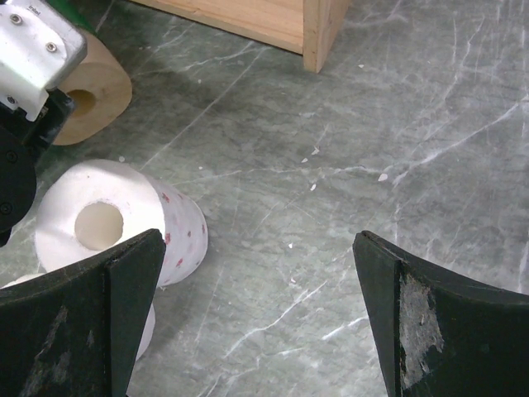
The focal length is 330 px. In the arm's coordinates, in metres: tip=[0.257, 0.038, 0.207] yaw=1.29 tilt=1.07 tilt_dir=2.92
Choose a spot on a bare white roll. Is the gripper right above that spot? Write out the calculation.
Bare white roll: pixel (102, 203)
Where the gripper would land: (288, 245)
Error right in the image: about -0.140 m
Error up in the image: about 0.030 m
Image right, in the arm's axes = (cos(yaw), sin(yaw)) = (cos(1.29), sin(1.29)) = (0.277, 0.961)
Image up, in the arm's axes = (-sin(yaw), cos(yaw)) = (-0.961, 0.277)
Move = error right * image right + error up * image up = -0.140 * (0.277, 0.961) + 0.030 * (-0.961, 0.277) = (-0.068, -0.126) m
Target = tip + move = (0.257, 0.038) + (-0.068, -0.126) = (0.189, -0.088) m
Distance to move = sqrt((-0.068)^2 + (-0.126)^2) = 0.143 m
Lined up (within 0.02 m)? 0.143 >= 0.02, so no
